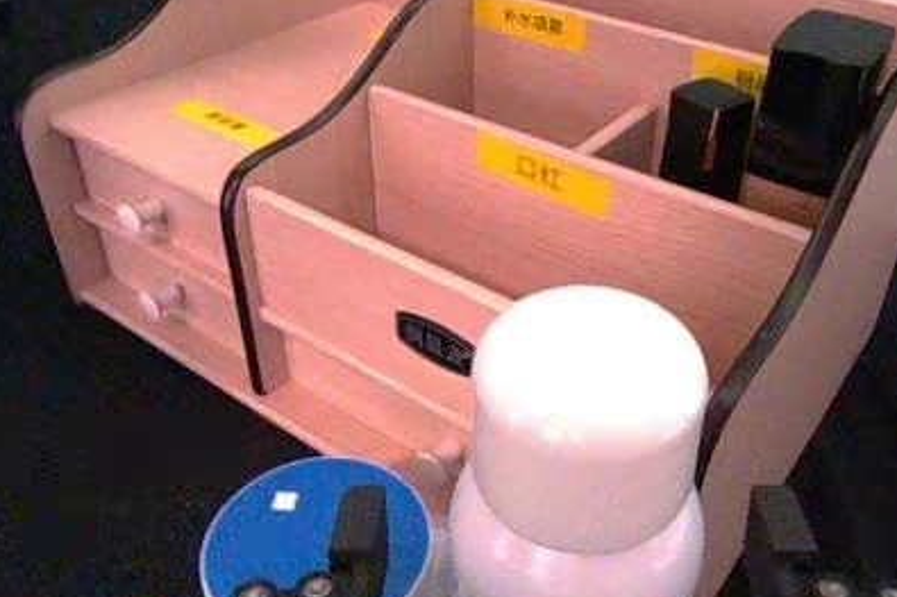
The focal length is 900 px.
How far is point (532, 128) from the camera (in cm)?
35.1
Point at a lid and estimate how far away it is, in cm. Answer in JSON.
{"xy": [589, 377], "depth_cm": 12.5}
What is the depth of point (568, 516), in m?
0.128
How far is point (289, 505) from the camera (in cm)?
21.8
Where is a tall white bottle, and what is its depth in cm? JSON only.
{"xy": [573, 505], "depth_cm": 12.6}
